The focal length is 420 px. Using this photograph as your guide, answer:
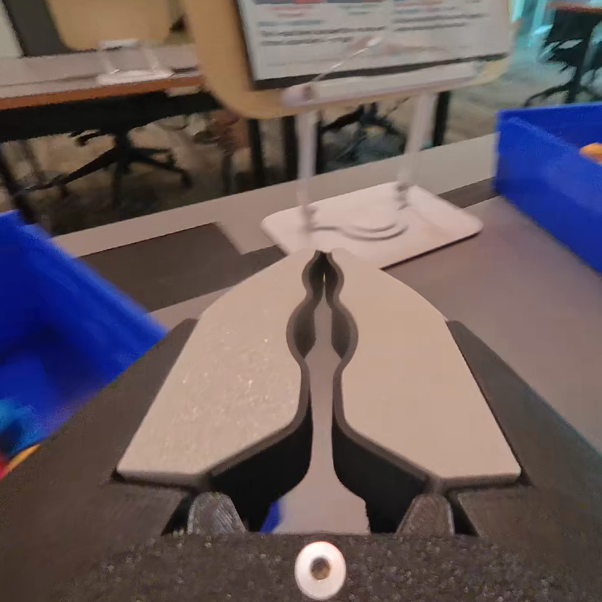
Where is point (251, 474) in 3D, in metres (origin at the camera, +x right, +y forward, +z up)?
(-0.007, 0.068, -0.027)

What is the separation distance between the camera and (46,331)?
0.378 meters

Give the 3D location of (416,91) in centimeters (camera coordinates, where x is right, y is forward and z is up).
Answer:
(11.4, 38.7, 20.4)

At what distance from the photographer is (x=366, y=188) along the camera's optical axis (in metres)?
0.579

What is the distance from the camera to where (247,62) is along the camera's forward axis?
32.8 centimetres

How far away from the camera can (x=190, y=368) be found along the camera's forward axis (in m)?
0.084

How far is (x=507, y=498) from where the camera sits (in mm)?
60

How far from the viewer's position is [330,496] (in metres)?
0.251

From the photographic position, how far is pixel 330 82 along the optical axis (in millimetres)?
339

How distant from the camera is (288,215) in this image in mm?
518

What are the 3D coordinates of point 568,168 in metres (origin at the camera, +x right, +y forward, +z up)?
(0.275, 0.402, 0.138)

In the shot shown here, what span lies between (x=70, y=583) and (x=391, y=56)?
1.394ft

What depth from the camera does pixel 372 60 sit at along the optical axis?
1.191ft
